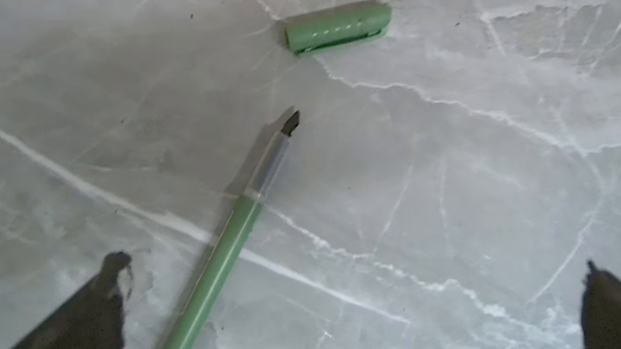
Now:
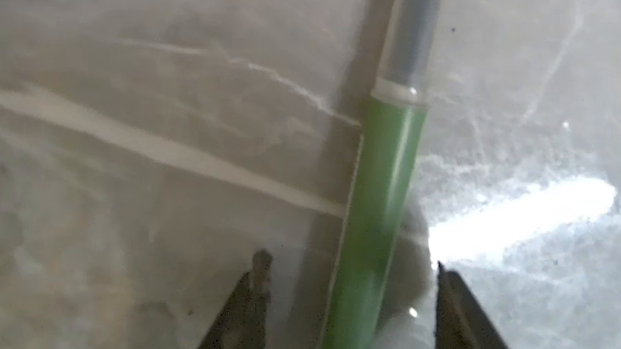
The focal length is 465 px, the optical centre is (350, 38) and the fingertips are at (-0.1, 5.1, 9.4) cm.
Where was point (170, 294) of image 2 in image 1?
[215, 317]
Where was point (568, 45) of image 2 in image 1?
[402, 196]
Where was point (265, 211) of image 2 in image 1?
[262, 275]
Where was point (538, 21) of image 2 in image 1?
[388, 185]
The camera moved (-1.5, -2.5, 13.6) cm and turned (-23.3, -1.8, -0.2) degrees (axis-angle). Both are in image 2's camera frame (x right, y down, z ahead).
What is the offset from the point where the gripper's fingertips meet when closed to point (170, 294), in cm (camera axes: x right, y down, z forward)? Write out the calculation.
Match in image 1: (215, 317)
Lens distortion: small
With the camera's turn undone = (215, 317) rotated by (23.3, 1.8, 0.2) degrees = (247, 99)
Disparity in y = 99 − 294 = -195 px
Pixels from centre = 99 − 38 = 61 px
Depth = (focal length × move down − pixels from centre × move ahead) ÷ disparity = (465 × (-2.5) − 61 × 13.6) ÷ (-195) = (-1162.5 − 829.6) ÷ (-195) = -1992.1 ÷ (-195) = 10.2 cm
Right of the camera ≈ -4.0 cm
Down from the camera ≈ 5.2 cm
From the fingertips = (right, down, depth) − fingertips = (-4.0, 5.2, 10.2) − (-0.1, 5.1, 9.4) = (-3.9, 0.1, 0.8) cm
Between the fingers? maybe
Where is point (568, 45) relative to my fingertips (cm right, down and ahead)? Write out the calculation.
Match in image 1: (402, 196)
Lens distortion: small
With the camera's turn undone = (402, 196) rotated by (23.3, 1.8, 0.2) degrees = (414, 2)
Disparity in x = 414 − 568 = -154 px
Pixels from centre = 414 − 350 = 64 px
Depth = (focal length × move right − pixels from centre × move ahead) ÷ disparity = (465 × (-1.5) − 64 × 13.6) ÷ (-154) = (-697.5 − 870.4) ÷ (-154) = -1567.9 ÷ (-154) = 10.2 cm
Right of the camera = (x − centre x) × depth ÷ focal length = (568 − 350) × 10.2 ÷ 465 = 4.8 cm
Down from the camera = (y − centre y) × depth ÷ focal length = (45 − 38) × 10.2 ÷ 465 = 0.2 cm
From the fingertips = (right, down, depth) − fingertips = (4.8, 0.2, 10.2) − (-0.1, 5.1, 9.4) = (4.9, -4.9, 0.8) cm
Between the fingers? no
